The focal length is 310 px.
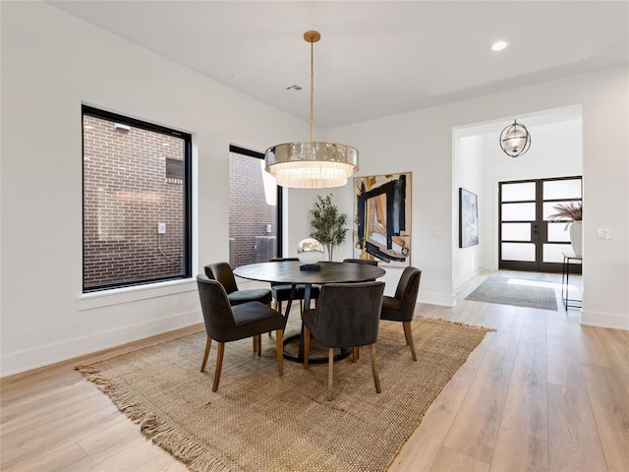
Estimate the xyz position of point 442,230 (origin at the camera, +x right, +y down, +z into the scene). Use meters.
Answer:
(1.96, -0.08, 4.74)

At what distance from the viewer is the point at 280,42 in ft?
10.2

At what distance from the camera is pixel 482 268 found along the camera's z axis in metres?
8.48

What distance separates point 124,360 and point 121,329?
49 centimetres

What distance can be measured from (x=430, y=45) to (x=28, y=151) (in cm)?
378

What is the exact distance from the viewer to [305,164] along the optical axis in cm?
277

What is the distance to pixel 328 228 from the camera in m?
5.53

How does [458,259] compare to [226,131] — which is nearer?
[226,131]

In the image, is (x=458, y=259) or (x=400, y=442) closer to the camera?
(x=400, y=442)

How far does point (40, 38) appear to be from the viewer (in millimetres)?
2584

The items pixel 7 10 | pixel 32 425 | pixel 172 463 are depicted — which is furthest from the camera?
pixel 7 10

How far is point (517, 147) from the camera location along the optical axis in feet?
15.5

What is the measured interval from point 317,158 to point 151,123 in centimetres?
211

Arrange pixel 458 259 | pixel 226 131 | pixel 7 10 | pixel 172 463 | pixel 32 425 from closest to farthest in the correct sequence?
pixel 172 463
pixel 32 425
pixel 7 10
pixel 226 131
pixel 458 259

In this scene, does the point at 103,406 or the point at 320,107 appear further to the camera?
the point at 320,107

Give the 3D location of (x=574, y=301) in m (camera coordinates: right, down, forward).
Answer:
(3.98, 1.00, 4.74)

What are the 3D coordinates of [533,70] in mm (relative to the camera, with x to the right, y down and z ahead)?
(2578, -1952, 3650)

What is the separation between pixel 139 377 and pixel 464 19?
4.06 meters

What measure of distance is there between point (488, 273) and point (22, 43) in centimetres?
886

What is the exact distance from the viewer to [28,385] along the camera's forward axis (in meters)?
2.29

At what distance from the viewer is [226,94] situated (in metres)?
4.10

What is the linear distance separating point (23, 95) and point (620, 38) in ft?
17.9

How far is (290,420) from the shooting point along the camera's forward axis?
187cm
